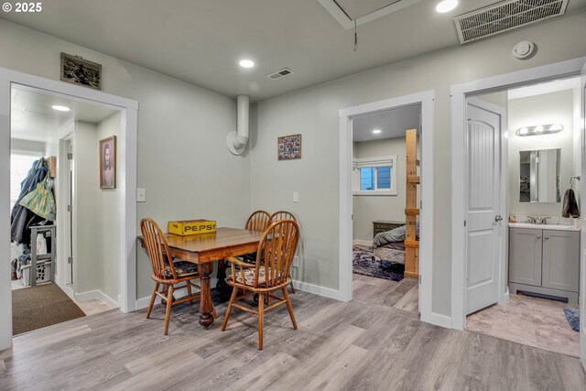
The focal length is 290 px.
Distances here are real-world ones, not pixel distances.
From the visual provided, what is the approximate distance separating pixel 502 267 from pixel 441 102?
1.88 meters

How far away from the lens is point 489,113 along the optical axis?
285cm

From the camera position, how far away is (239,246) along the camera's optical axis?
2477 mm

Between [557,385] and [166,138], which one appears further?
[166,138]

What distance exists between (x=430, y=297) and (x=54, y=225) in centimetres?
465

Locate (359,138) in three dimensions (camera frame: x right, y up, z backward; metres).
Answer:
(1.49, 1.28, -6.52)

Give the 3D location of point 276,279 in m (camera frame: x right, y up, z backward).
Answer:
(-0.14, -0.67, -2.32)

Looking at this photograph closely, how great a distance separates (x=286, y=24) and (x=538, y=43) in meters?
1.83

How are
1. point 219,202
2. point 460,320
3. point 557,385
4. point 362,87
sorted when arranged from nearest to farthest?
point 557,385 < point 460,320 < point 362,87 < point 219,202

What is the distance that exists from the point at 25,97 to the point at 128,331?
2.41 meters

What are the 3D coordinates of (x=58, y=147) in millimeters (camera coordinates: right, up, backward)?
(-3131, 635, -3867)

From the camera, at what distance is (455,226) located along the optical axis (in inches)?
95.6

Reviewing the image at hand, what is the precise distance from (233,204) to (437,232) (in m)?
2.39

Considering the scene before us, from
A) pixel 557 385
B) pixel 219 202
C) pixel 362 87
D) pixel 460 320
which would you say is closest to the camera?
pixel 557 385

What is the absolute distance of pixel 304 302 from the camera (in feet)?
10.0

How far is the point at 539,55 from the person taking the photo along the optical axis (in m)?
2.09

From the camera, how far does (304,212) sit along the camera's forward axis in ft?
11.3

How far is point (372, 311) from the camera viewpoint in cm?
282

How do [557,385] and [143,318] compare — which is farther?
[143,318]

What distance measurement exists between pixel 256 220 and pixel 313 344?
193 cm

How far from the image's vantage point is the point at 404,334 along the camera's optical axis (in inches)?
92.9

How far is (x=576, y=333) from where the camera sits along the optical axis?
2.37 meters
